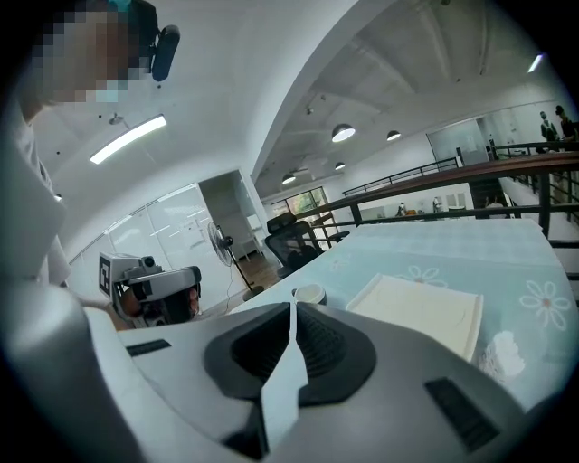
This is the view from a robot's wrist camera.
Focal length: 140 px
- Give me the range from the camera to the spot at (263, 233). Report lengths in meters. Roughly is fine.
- 3.0 meters.
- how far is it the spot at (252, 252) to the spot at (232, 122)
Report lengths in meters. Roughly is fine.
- 4.1 meters.
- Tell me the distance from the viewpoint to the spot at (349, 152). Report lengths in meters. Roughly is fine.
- 5.5 meters.
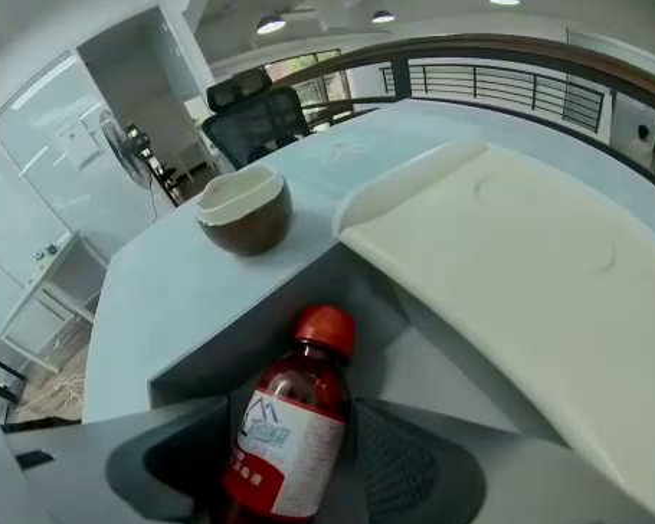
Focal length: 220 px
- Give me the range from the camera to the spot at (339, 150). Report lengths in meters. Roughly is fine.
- 0.4 meters.
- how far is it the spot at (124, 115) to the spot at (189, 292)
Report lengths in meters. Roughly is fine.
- 4.6 meters.
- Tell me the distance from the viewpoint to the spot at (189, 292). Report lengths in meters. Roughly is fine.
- 0.2 meters.
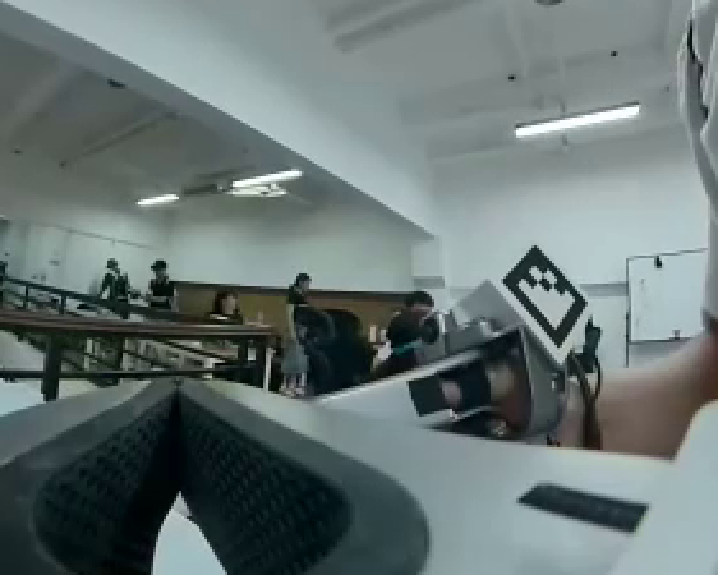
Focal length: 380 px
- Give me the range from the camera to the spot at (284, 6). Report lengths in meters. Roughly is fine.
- 2.4 meters.
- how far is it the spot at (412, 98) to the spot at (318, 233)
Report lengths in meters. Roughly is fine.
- 2.4 meters.
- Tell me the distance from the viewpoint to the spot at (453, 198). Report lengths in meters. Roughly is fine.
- 5.3 meters.
